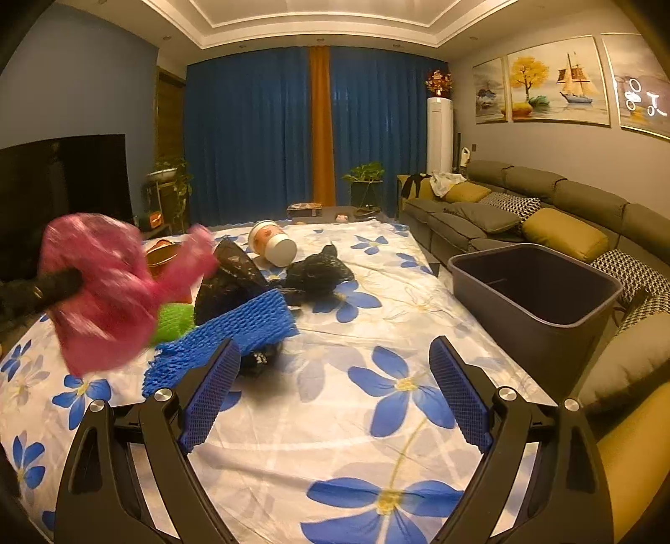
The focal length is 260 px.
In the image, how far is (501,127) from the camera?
2.014 m

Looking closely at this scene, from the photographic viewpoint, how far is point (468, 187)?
2.221 meters

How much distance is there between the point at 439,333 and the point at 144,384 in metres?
0.324

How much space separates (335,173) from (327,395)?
3296 millimetres

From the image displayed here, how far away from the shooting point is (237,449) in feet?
0.502

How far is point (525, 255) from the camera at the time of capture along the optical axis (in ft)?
1.282

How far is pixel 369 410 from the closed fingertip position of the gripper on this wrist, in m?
0.103

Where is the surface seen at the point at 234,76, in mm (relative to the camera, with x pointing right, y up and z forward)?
(-1301, 2606, 2498)

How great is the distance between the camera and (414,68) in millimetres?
2614

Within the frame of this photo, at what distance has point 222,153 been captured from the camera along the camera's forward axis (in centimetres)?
292.1

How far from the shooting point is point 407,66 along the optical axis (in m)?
2.602

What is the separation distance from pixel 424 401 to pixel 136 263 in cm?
24.9

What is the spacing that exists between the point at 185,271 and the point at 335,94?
3.486m

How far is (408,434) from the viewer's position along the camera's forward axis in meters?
0.167

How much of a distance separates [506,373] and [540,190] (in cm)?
210.7

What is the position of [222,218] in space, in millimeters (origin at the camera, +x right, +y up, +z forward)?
(-1517, 765, 3271)

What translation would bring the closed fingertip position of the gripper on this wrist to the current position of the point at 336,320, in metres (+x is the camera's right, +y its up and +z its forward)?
(0.003, -0.020, 0.182)

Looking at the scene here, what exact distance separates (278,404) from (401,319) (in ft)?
0.591

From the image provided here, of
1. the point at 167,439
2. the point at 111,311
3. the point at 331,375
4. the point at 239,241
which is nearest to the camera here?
the point at 167,439

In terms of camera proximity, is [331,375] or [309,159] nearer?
[331,375]

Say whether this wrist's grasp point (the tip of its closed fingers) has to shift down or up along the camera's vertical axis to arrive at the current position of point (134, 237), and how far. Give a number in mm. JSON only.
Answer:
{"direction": "up", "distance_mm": 62}

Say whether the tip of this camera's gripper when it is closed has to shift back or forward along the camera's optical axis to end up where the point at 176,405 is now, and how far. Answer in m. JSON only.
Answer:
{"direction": "back", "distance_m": 0.065}

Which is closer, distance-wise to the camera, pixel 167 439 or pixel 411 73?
pixel 167 439

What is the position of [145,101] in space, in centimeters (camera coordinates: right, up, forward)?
(-193.3, 177.8, 167.4)

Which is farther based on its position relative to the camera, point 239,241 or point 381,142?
point 381,142

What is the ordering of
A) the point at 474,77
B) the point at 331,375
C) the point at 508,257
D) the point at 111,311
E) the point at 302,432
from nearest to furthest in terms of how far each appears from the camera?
the point at 111,311
the point at 302,432
the point at 331,375
the point at 508,257
the point at 474,77

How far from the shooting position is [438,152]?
113.69 inches
